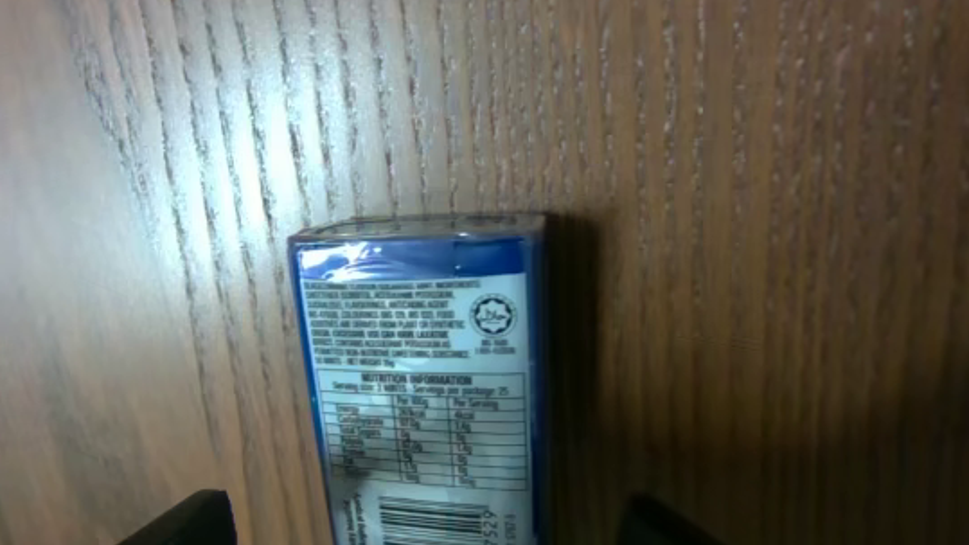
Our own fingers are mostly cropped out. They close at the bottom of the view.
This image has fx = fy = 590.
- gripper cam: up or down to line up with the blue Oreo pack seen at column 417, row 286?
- Up.
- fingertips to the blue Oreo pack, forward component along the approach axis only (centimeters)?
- 0.7 cm.
